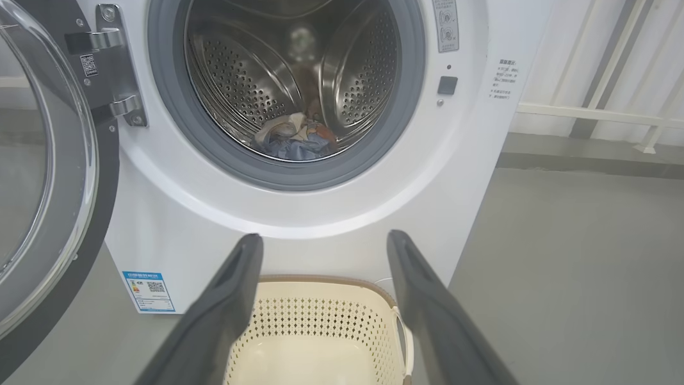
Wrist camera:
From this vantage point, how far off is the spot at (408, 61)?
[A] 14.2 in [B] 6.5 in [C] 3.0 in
[A] 14.2 in
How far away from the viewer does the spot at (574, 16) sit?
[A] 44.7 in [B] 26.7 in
[A] 44.7 in
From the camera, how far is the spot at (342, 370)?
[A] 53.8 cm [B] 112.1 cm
[A] 53.8 cm
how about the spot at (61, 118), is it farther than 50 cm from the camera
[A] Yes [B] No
[B] No
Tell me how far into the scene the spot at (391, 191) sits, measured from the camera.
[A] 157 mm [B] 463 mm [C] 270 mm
[B] 463 mm
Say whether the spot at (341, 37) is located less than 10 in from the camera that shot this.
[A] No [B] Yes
[A] No
